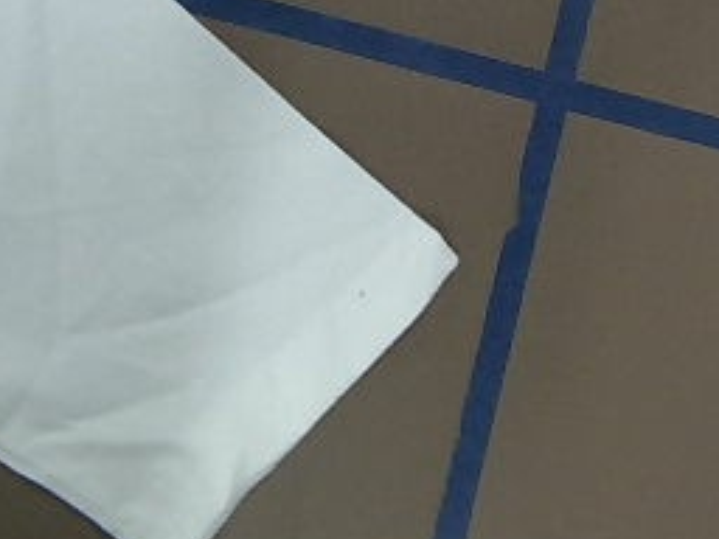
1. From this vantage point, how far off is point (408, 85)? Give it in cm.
Around 39.2cm.
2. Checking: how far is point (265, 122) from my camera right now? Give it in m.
About 0.390m from the camera.
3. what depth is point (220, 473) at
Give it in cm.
Roughly 39.0cm from the viewpoint.
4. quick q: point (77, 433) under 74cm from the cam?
Yes
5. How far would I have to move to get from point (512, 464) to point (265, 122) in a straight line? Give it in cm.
~12.6cm
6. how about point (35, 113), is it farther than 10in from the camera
Yes
